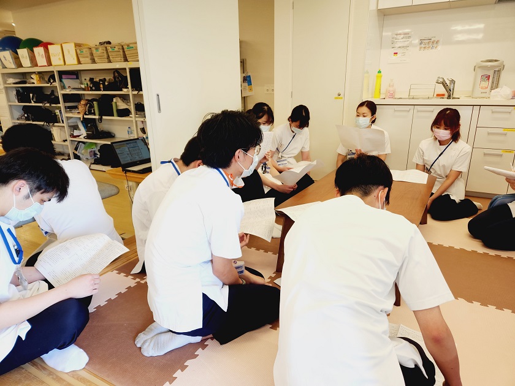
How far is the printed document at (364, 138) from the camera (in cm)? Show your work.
Endpoints: (339, 138), (385, 142)
Physical size: about 36.2 cm
Apparent size = sqrt((385 - 339)^2 + (142 - 138)^2) = 46 px
Focal length: about 340 px
Distance from the camera = focal length * physical size / apparent size = 340 * 36.2 / 46 = 267.6 cm
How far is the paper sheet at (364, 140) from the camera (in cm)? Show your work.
Endpoints: (339, 138), (385, 142)
Physical size: about 36.2 cm
Apparent size = sqrt((385 - 339)^2 + (142 - 138)^2) = 46 px
Distance from the camera = focal length * physical size / apparent size = 340 * 36.2 / 46 = 267.6 cm
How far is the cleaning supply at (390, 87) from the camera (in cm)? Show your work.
Endpoints: (391, 79), (389, 99)
Physical size: about 18.6 cm
Apparent size = sqrt((391 - 389)^2 + (99 - 79)^2) = 20 px
Distance from the camera = focal length * physical size / apparent size = 340 * 18.6 / 20 = 316.2 cm
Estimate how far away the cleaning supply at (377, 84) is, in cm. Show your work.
Endpoints: (380, 69), (376, 99)
Physical size: about 28.9 cm
Apparent size = sqrt((380 - 376)^2 + (99 - 69)^2) = 30 px
Distance from the camera = focal length * physical size / apparent size = 340 * 28.9 / 30 = 327.5 cm
